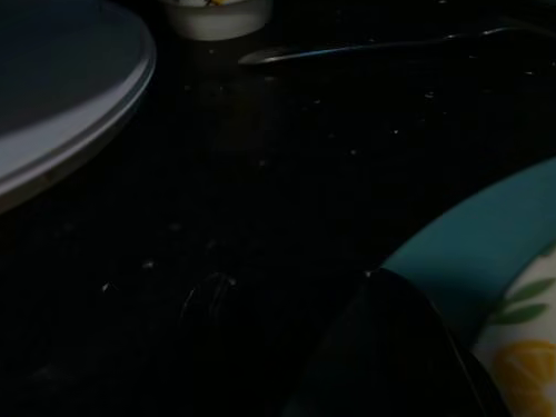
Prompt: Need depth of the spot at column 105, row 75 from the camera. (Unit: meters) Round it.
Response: Roughly 0.22m.

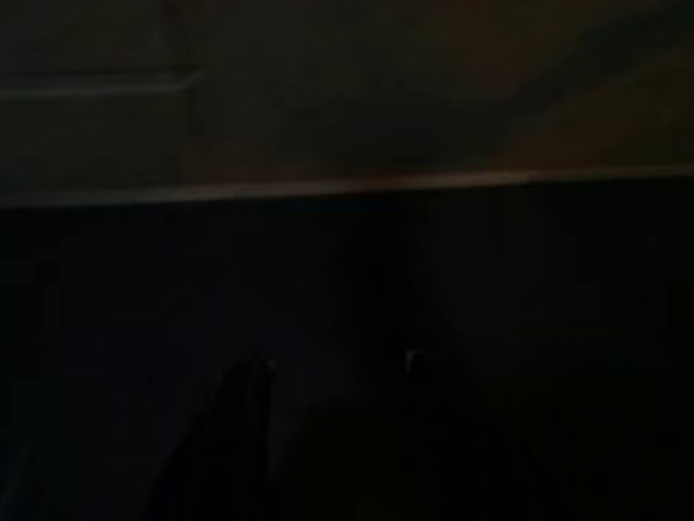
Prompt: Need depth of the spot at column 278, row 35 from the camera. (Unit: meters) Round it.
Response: Roughly 0.31m.

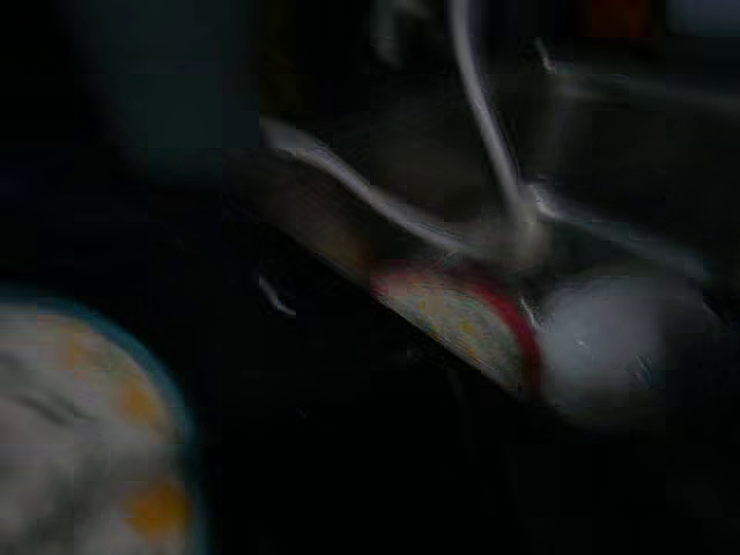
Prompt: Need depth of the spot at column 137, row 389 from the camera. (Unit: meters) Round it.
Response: Roughly 0.19m.

